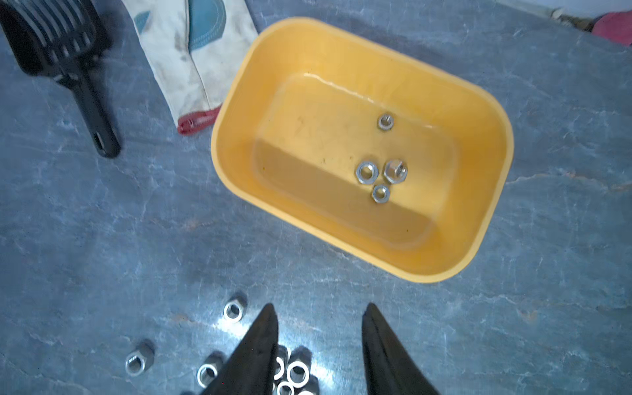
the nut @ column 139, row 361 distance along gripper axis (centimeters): 7.7
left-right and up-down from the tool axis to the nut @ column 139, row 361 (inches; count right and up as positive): [-7.8, -7.0]
